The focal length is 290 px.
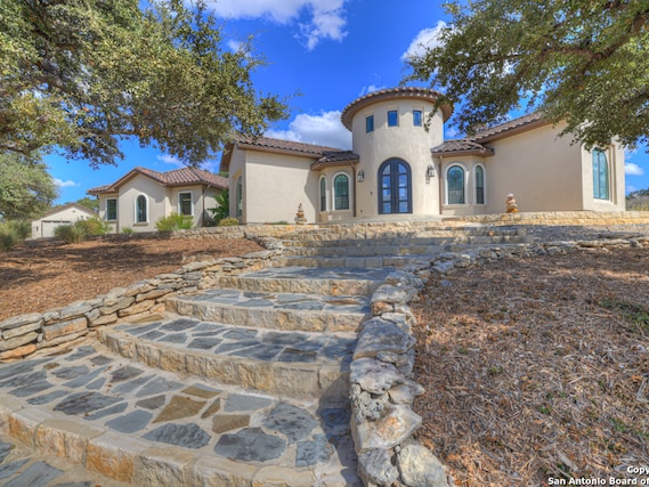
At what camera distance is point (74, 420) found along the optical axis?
2378mm

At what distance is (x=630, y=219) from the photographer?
894 centimetres

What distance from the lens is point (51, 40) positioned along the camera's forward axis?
5.32m

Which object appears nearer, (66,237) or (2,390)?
(2,390)

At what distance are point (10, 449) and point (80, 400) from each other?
45 centimetres

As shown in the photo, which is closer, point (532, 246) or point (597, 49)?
point (597, 49)

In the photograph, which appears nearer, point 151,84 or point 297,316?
point 297,316

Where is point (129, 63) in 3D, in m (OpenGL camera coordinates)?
(-3.02, 2.81, -4.71)

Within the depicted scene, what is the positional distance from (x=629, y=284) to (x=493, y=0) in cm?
434

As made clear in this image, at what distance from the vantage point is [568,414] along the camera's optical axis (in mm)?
1769

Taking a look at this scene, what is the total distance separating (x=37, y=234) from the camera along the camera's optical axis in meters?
26.9

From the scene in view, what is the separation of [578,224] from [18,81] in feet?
44.4

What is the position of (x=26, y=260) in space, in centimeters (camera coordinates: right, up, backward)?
(-731, -42, -758)

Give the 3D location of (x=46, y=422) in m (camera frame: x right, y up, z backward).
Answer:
(-2.10, -1.36, -2.33)

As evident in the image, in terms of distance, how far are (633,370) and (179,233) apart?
38.8ft

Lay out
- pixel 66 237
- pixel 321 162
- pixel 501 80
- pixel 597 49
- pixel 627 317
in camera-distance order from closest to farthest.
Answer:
pixel 627 317 → pixel 597 49 → pixel 501 80 → pixel 66 237 → pixel 321 162

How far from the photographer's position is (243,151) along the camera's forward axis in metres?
13.4

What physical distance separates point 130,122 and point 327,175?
8915 mm

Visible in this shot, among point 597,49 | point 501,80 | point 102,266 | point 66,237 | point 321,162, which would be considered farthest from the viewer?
point 321,162

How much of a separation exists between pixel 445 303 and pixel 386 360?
1542mm

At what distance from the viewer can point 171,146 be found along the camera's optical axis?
25.2ft

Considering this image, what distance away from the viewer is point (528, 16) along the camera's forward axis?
12.8 ft

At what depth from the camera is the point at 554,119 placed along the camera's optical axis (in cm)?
717
